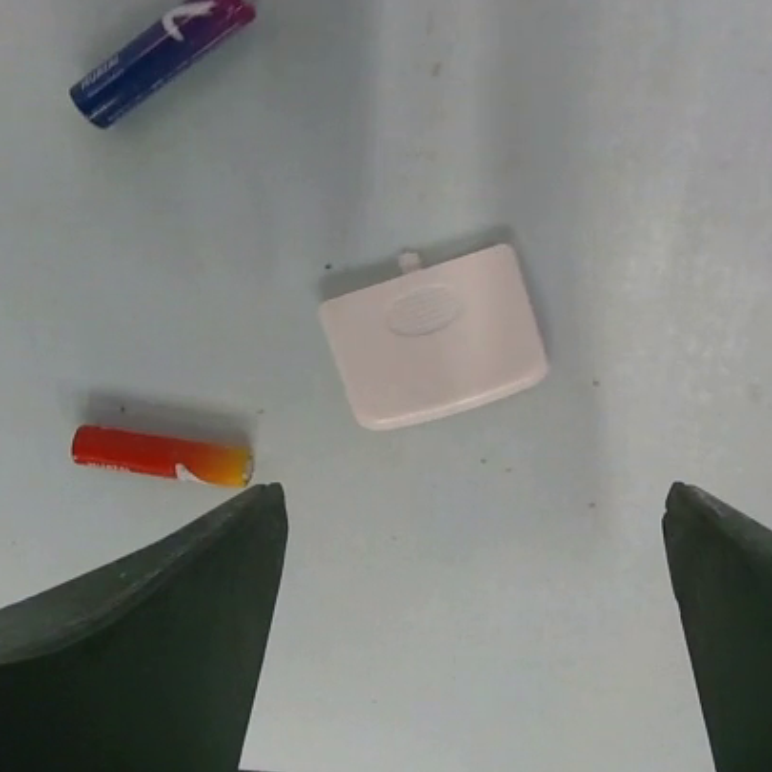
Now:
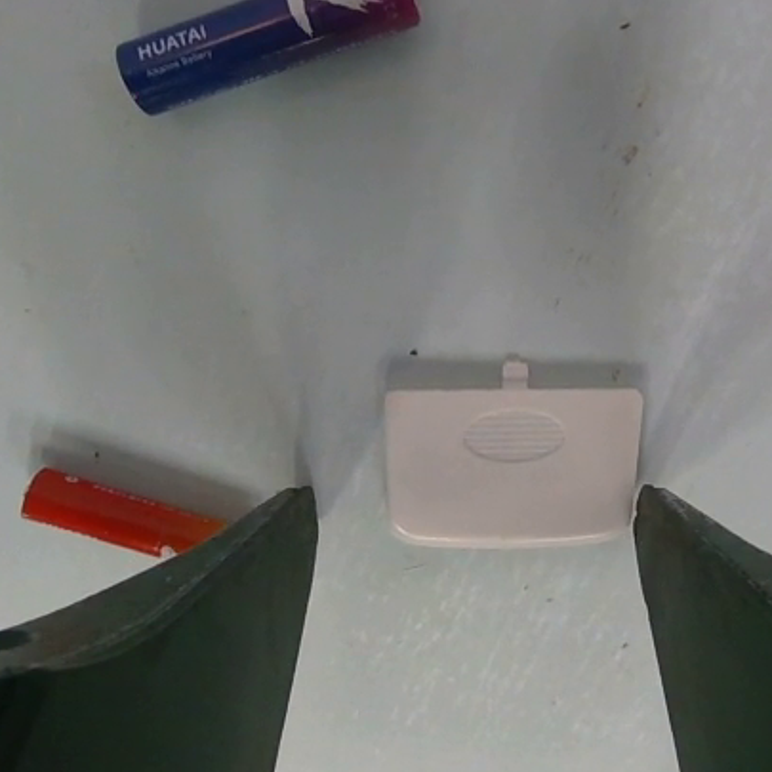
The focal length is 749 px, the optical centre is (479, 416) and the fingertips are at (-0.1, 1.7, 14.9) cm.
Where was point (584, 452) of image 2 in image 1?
[482, 308]
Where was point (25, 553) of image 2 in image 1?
[80, 493]
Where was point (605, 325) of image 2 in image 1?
[463, 203]
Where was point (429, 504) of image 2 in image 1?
[379, 390]
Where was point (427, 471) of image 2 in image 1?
[369, 361]
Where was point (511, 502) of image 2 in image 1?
[442, 371]
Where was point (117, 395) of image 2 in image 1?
[126, 355]
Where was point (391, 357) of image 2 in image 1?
[315, 275]
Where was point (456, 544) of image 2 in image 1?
[412, 420]
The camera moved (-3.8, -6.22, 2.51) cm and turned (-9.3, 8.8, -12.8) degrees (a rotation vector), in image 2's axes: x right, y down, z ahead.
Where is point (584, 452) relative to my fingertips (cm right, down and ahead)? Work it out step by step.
In image 1: (482, 308)
Lens distortion: small
Without the rotation = (482, 308) rotated by (9.3, -8.8, 12.8) degrees = (404, 169)
Parallax in y = 169 − 452 = -283 px
Pixels from centre = 169 − 416 = -247 px
Depth = (focal length × move down − pixels from centre × move ahead) / parallax = (749 × (-6.22) − (-247) × 2.51) / (-283) = (-4658.78 − (-619.97)) / (-283) = -4038.81 / (-283) = 14.3 cm
Right of the camera = (x − centre x) × depth / focal length = (584 − 479) × 14.3 / 749 = 2.0 cm
Down from the camera = (y − centre y) × depth / focal length = (452 − 416) × 14.3 / 749 = 0.7 cm
From the fingertips = (right, down, depth) − fingertips = (2.0, 0.7, 14.3) − (-0.1, 1.7, 14.9) = (2.1, -1.0, -0.6) cm
Between the fingers? maybe
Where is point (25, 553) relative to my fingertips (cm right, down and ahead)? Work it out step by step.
In image 1: (80, 493)
Lens distortion: small
Without the rotation = (80, 493) rotated by (9.3, -8.8, 12.8) degrees = (-79, 259)
Parallax in y = 259 − 553 = -294 px
Pixels from centre = 259 − 416 = -157 px
Depth = (focal length × move down − pixels from centre × move ahead) / parallax = (749 × (-6.22) − (-157) × 2.51) / (-294) = (-4658.78 − (-394.07)) / (-294) = -4264.71 / (-294) = 14.5 cm
Right of the camera = (x − centre x) × depth / focal length = (25 − 479) × 14.5 / 749 = -8.8 cm
Down from the camera = (y − centre y) × depth / focal length = (553 − 416) × 14.5 / 749 = 2.7 cm
From the fingertips = (right, down, depth) − fingertips = (-8.8, 2.7, 14.5) − (-0.1, 1.7, 14.9) = (-8.7, 1.0, -0.4) cm
Between the fingers? no
